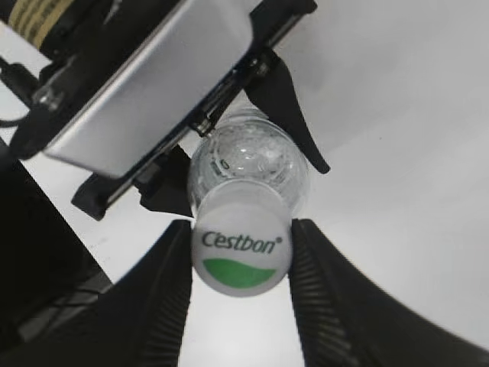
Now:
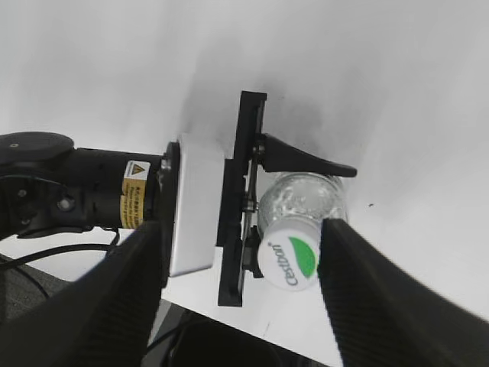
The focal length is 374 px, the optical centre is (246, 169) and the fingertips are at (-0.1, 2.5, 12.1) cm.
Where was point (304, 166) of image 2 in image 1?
[290, 123]
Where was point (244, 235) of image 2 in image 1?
[164, 148]
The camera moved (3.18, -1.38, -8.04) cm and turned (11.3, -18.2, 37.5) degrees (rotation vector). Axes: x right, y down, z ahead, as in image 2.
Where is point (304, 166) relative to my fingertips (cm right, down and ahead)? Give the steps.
Same point in image 1: (290, 123)
Lens distortion: small
Corrected for the turn = (290, 123) rotated by (-11.3, 18.2, -37.5) degrees = (392, 134)
Parallax in x = 392 − 304 = 88 px
Pixels from centre = 392 − 246 = 146 px
Depth = (focal length × move right − pixels from centre × move ahead) ÷ parallax = (374 × 3.18 − 146 × (-8.04)) ÷ 88 = (1189.32 − (-1173.84)) ÷ 88 = 2363.16 ÷ 88 = 26.9 cm
Right of the camera = (x − centre x) × depth ÷ focal length = (304 − 246) × 26.9 ÷ 374 = 4.2 cm
Down from the camera = (y − centre y) × depth ÷ focal length = (166 − 169) × 26.9 ÷ 374 = -0.2 cm
Offset = (right, down, depth) − fingertips = (4.2, -0.2, 26.9) − (-0.1, 2.5, 12.1) = (4.3, -2.7, 14.8) cm
If I closed now, would that point be between the fingertips? no
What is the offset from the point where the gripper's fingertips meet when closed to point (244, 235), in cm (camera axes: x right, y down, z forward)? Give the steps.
Same point in image 1: (164, 148)
Lens distortion: small
Corrected for the turn = (164, 148) rotated by (-11.3, 18.2, -37.5) degrees = (304, 234)
Parallax in x = 304 − 244 = 60 px
Pixels from centre = 304 − 246 = 58 px
Depth = (focal length × move right − pixels from centre × move ahead) ÷ parallax = (374 × 3.18 − 58 × (-8.04)) ÷ 60 = (1189.32 − (-466.32)) ÷ 60 = 1655.64 ÷ 60 = 27.6 cm
Right of the camera = (x − centre x) × depth ÷ focal length = (244 − 246) × 27.6 ÷ 374 = -0.1 cm
Down from the camera = (y − centre y) × depth ÷ focal length = (235 − 169) × 27.6 ÷ 374 = 4.9 cm
Offset = (right, down, depth) − fingertips = (-0.1, 4.9, 27.6) − (-0.1, 2.5, 12.1) = (0.0, 2.4, 15.5) cm
If I closed now, would that point be between the fingertips? no
